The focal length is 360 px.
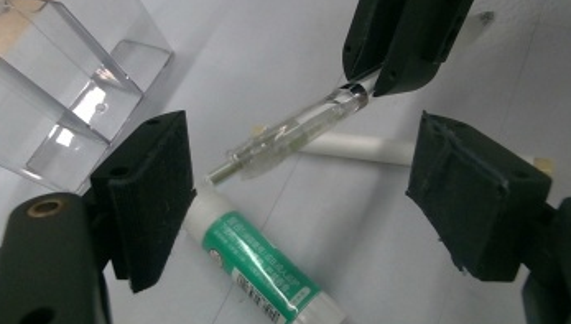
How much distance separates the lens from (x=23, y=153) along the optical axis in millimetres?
186

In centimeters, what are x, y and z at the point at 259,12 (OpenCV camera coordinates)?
(-2.0, -11.0, 26.5)

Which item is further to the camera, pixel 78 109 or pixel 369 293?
pixel 78 109

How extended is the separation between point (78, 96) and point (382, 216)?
18.1 cm

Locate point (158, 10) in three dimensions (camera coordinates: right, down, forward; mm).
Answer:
(-103, -123, 291)

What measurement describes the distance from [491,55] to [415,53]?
4.49 inches

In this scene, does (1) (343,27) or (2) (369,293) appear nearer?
(2) (369,293)

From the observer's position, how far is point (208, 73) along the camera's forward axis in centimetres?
24.7

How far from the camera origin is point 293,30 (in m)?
0.248

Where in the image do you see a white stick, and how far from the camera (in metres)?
(357, 148), 0.185 metres

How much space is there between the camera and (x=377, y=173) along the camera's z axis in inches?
7.42

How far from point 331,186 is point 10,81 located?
16.6 centimetres

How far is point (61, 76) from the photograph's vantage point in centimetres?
19.0

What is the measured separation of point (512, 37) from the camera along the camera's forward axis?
0.209 metres

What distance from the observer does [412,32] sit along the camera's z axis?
0.386ft

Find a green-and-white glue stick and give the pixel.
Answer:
(267, 270)

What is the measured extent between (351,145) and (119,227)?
0.432ft

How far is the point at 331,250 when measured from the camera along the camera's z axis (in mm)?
175

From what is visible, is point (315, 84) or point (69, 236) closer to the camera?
point (69, 236)
